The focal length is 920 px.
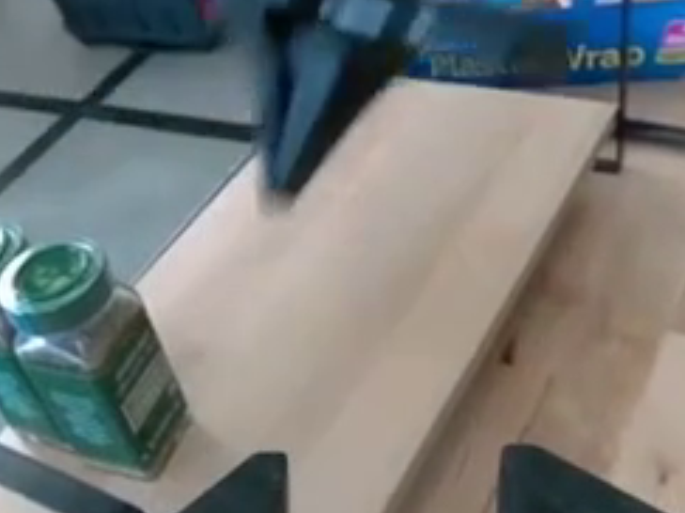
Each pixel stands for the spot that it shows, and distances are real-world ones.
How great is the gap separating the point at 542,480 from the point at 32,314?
27.8cm

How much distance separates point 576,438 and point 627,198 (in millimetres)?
181

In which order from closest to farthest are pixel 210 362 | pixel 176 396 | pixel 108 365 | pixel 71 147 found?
pixel 108 365 < pixel 176 396 < pixel 210 362 < pixel 71 147

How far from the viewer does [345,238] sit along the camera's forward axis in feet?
1.663

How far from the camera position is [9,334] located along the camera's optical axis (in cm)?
36.3

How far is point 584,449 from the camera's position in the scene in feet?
1.402

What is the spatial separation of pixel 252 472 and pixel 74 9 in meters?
2.899

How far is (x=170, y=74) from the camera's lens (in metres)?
2.624

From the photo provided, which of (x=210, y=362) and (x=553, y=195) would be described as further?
(x=553, y=195)

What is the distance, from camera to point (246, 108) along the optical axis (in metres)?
2.394

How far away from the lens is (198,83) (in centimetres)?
254.4

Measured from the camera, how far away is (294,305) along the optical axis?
47.2cm

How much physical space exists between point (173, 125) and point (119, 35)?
532mm

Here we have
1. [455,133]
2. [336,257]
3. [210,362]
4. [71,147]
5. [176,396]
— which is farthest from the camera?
[71,147]

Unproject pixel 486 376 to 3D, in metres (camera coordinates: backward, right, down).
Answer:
(-0.472, 0.074, 0.062)

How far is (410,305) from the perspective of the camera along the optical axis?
1.500 ft

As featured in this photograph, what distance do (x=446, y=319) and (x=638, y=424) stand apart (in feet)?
0.336

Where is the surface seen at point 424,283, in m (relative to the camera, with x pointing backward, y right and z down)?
(-0.468, 0.041, 0.014)

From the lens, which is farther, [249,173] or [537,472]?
[249,173]

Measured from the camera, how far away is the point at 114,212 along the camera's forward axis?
2.151 metres

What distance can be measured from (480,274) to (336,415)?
109 mm

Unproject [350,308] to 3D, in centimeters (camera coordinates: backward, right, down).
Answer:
(-46.5, 0.4, 2.7)
